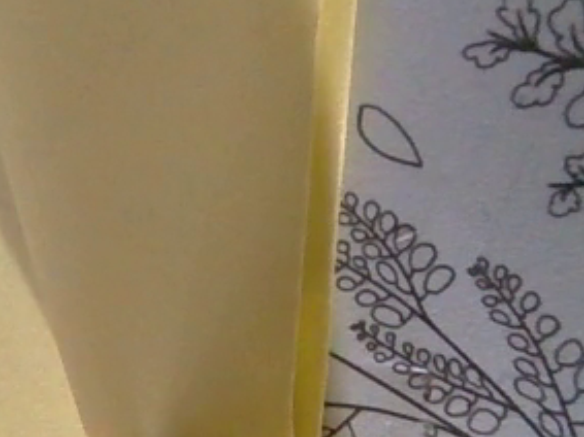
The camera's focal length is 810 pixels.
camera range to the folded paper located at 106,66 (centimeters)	7.7
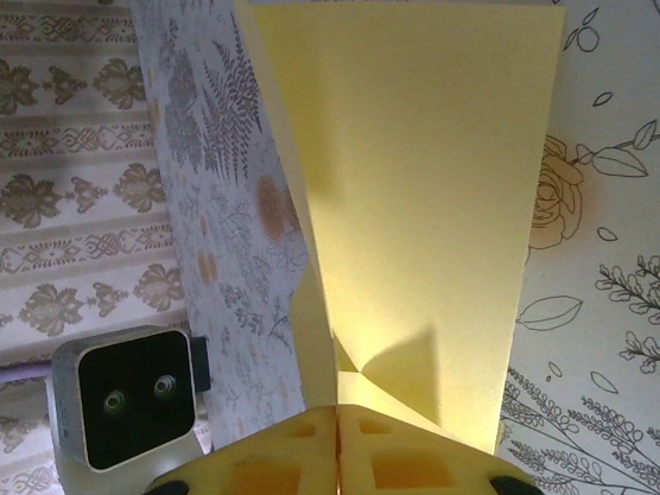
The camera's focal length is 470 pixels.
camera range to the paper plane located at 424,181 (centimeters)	11.7
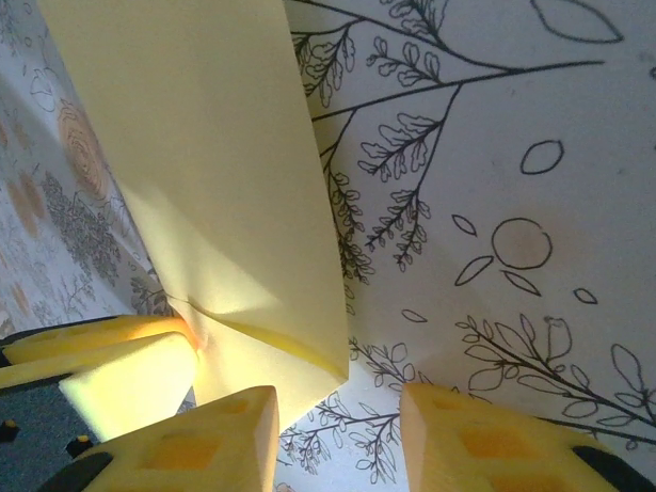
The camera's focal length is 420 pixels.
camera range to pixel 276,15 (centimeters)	7.8
